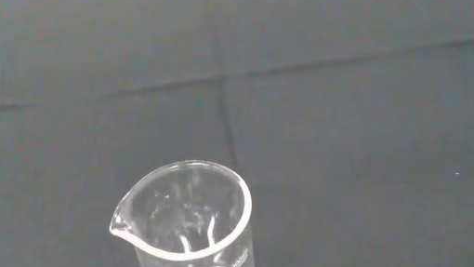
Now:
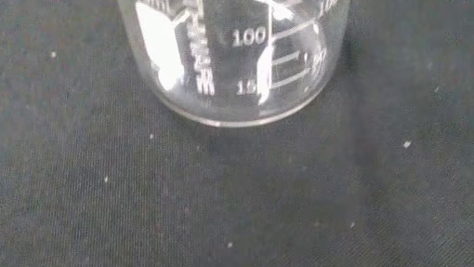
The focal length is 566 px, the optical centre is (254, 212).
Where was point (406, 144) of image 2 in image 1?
out of view
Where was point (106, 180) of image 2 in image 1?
out of view
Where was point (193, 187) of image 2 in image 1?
out of view
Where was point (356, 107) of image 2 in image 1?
out of view
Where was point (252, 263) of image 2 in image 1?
out of view
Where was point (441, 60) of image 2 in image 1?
out of view
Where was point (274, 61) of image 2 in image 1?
out of view
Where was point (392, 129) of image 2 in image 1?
out of view
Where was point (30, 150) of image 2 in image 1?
out of view
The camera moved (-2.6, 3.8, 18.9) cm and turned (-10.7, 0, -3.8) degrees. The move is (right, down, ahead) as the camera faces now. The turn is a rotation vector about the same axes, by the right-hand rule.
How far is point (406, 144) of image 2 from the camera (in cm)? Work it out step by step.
Same point in image 1: out of view, so can't triangulate
Depth ≈ 16.2 cm
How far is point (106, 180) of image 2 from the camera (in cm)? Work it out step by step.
Same point in image 1: out of view, so can't triangulate
Depth ≈ 15.8 cm
